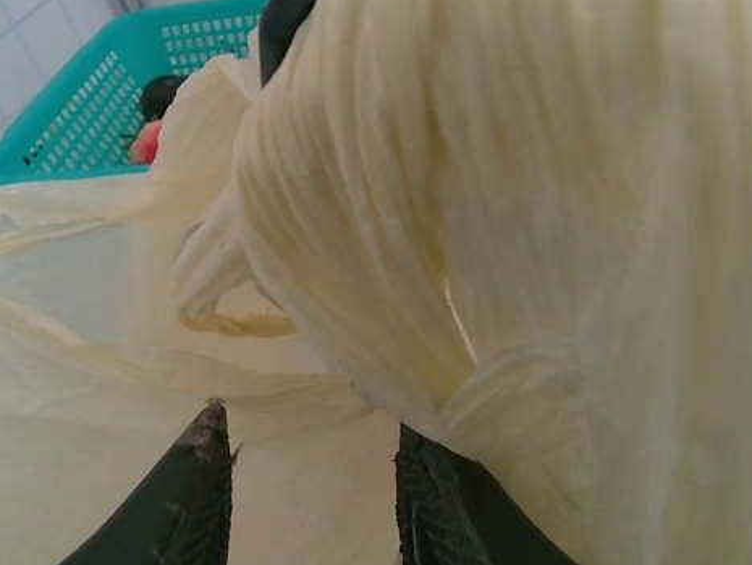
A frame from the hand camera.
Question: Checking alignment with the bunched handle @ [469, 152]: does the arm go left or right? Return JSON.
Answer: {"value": "right"}

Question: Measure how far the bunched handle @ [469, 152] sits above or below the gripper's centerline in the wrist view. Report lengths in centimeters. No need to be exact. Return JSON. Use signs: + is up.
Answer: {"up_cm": 5}

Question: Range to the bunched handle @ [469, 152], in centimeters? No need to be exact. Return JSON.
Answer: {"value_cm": 5}

